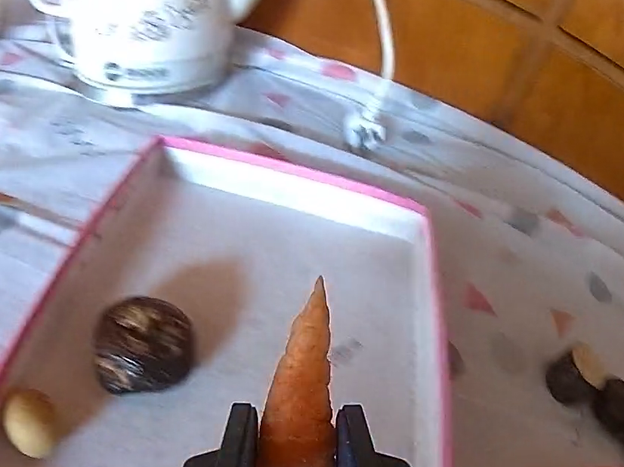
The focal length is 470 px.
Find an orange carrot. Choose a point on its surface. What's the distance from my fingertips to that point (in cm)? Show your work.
Where the fingertips would meet: pixel (292, 417), depth ~ 13.1 cm
Orange carrot: pixel (301, 397), depth ~ 10.9 cm
Forward = object depth - fingertip depth = 10.9 - 13.1 = -2.2 cm
Right of the fingertips ~ 0.2 cm
Down from the fingertips ~ -1.1 cm
Straight-line distance = sqrt(forward**2 + right**2 + down**2) = sqrt((-2.2)**2 + 0.2**2 + (-1.1)**2) = 2.5 cm
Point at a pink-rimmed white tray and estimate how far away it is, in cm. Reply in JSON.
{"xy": [429, 299], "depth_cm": 24.8}
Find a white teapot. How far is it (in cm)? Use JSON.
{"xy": [154, 4], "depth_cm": 29.5}
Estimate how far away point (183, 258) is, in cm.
25.3
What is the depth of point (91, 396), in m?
0.189
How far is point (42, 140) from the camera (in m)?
0.302
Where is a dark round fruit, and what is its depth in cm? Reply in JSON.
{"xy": [142, 343], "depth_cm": 18.6}
